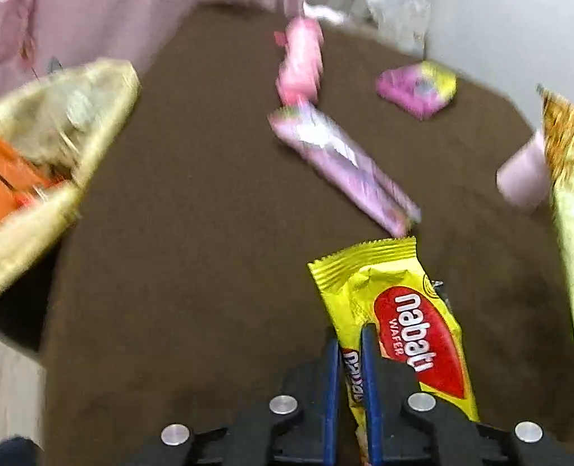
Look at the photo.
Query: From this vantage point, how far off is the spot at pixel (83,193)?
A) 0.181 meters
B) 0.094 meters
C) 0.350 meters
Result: A
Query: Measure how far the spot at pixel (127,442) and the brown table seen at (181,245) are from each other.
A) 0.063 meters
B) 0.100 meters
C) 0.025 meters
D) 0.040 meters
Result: B
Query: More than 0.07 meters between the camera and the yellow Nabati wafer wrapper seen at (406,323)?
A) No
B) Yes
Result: B
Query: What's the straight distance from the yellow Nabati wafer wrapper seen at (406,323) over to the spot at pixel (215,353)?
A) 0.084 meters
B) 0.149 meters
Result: A
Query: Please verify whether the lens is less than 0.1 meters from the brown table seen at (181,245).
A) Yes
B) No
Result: B
